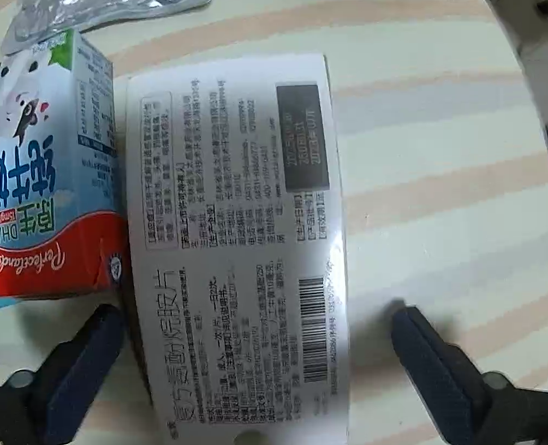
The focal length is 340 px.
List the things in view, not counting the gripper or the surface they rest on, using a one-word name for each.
carton, box, packaging
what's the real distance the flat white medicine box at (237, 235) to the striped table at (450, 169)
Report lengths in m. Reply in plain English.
It's about 0.084 m.
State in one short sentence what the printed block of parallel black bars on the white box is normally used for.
It is scanned to identify the product.
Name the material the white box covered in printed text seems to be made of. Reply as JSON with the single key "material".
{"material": "cardboard"}
